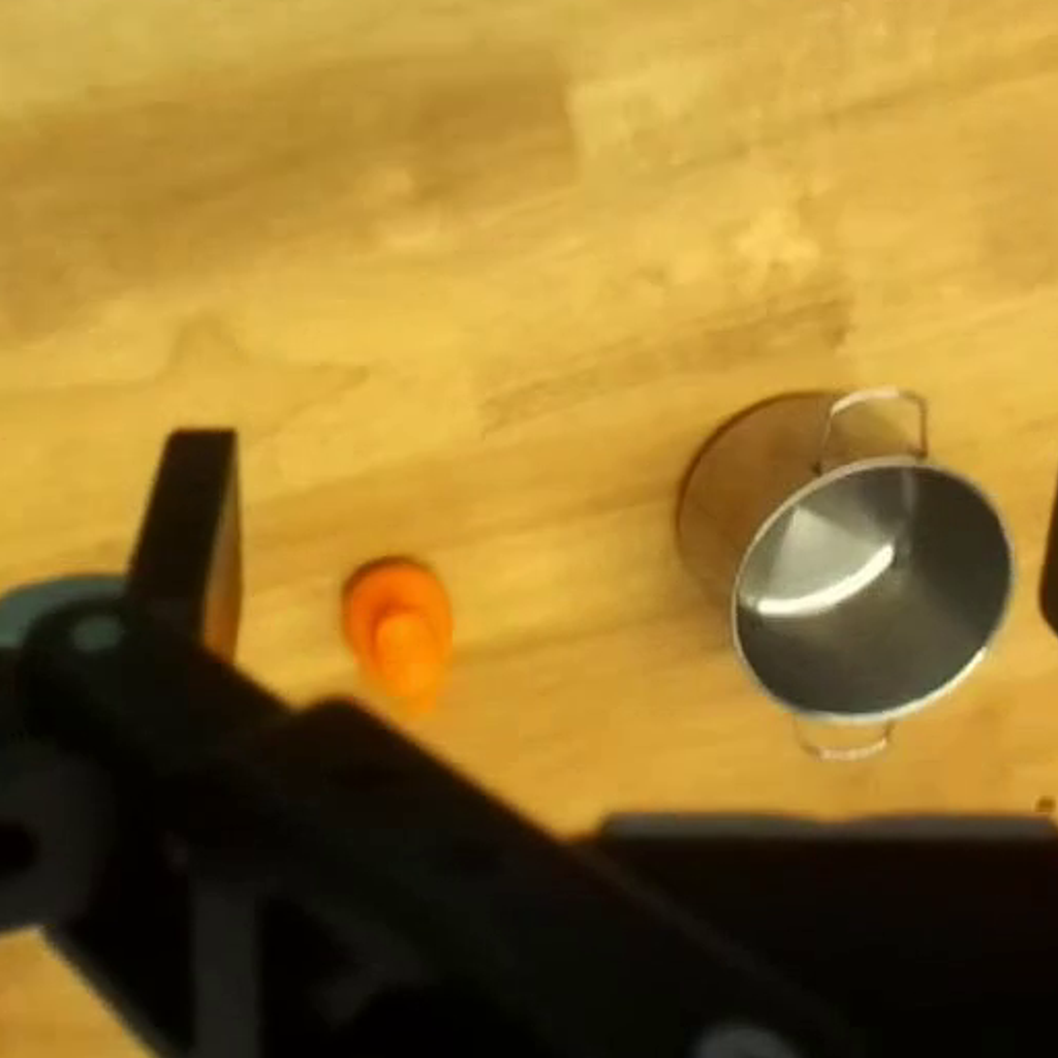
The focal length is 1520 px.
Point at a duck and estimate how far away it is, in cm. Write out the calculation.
Position in the image: (401, 627)
Endpoints: (341, 634), (453, 634)
Apparent size = 453 - 341 = 112 px
Physical size ~ 3.9 cm
Depth = focal length * physical size / apparent size = 1520 * 3.9 / 112 = 52.9 cm
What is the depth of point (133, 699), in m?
0.106
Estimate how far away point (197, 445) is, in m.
0.150
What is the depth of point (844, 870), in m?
0.092
